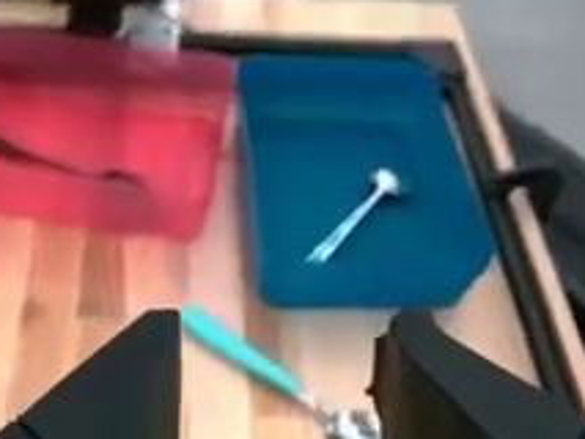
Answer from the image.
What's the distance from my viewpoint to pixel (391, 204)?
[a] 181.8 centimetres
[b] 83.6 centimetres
[b] 83.6 centimetres
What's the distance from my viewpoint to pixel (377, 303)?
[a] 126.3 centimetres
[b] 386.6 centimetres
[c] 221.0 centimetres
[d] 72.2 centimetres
[d] 72.2 centimetres
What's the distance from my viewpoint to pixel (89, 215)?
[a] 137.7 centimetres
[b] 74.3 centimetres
[b] 74.3 centimetres
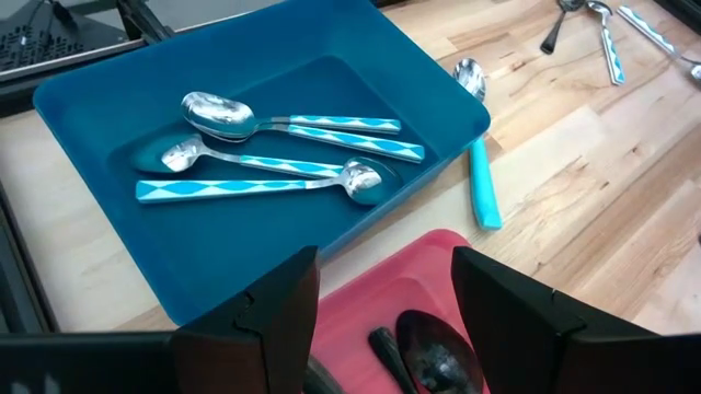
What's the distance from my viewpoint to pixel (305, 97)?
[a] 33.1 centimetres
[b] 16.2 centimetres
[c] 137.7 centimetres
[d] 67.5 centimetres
[a] 33.1 centimetres
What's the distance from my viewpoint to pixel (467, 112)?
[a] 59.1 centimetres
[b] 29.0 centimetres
[b] 29.0 centimetres
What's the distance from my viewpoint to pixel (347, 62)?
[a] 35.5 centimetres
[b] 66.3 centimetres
[a] 35.5 centimetres
